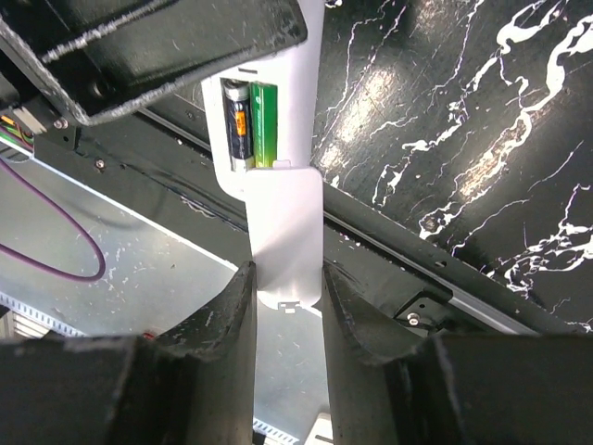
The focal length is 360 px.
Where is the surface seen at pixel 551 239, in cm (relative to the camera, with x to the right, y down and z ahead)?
(23.8, 1.2, 33.9)

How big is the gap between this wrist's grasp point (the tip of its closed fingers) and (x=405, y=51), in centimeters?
21.7

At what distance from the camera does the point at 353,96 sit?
0.306 metres

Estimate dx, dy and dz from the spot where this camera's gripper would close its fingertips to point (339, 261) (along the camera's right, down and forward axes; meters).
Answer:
(0.046, 0.021, 0.263)

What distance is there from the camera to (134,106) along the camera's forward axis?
0.121 m

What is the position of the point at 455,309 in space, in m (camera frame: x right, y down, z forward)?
(0.176, 0.093, 0.408)

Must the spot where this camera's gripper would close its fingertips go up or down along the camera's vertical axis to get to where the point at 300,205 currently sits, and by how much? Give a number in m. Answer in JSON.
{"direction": "up", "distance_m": 0.027}

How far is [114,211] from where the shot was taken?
447mm

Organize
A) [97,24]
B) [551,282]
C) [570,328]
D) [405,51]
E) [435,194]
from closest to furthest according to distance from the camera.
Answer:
1. [97,24]
2. [405,51]
3. [435,194]
4. [551,282]
5. [570,328]

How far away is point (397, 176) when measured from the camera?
0.339 metres

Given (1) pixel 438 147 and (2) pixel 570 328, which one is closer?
(1) pixel 438 147

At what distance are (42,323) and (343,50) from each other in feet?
2.304

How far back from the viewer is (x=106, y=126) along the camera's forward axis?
37.6cm

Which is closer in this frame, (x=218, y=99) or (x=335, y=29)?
(x=218, y=99)

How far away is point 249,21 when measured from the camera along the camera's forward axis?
0.343 ft

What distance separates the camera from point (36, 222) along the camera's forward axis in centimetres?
49.7

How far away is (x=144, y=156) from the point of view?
0.386 metres

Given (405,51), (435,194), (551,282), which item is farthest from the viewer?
(551,282)

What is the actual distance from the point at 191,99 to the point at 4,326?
63.2 cm

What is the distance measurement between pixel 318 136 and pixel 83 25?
23.7 cm

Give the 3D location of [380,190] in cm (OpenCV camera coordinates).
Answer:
(7.7, -3.5, 35.1)

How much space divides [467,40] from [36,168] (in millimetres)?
479

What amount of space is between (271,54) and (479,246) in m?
0.321

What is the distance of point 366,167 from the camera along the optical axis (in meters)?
0.340

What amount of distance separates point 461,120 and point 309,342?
0.348 metres

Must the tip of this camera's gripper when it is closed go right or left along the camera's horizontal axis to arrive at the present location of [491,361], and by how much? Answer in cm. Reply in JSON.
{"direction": "right", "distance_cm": 1.9}
